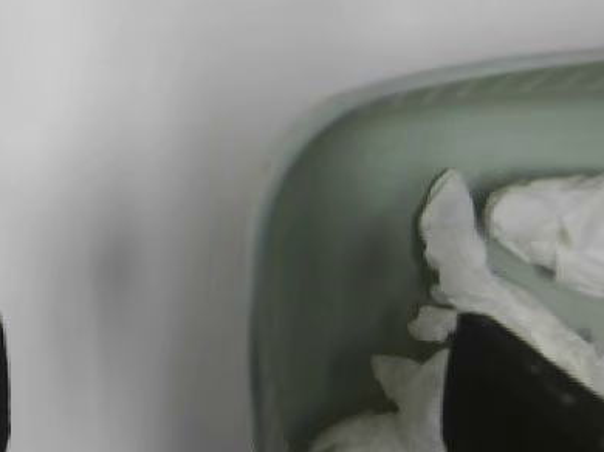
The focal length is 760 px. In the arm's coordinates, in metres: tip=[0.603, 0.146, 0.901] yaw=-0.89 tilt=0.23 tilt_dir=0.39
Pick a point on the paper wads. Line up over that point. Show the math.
Paper wads: pixel (590, 236)
Where the gripper would land: (195, 219)
Error right in the image ≈ 0.118 m
Error up in the image ≈ 0.000 m
Image right, in the arm's axes = (cos(yaw), sin(yaw)) = (cos(-0.89), sin(-0.89)) = (0.629, -0.777)
Image up, in the arm's axes = (-sin(yaw), cos(yaw)) = (0.777, 0.629)
Move = error right × image right + error up × image up = 0.118 × (0.629, -0.777) + 0.000 × (0.777, 0.629) = (0.074, -0.092) m
Goal = tip + move = (0.603, 0.146) + (0.074, -0.092) = (0.677, 0.054) m
Distance to move = √(0.074² + (-0.092)²) = 0.118 m
Lined up before the move (within 0.02 m)? 0.118 ≥ 0.02, so no
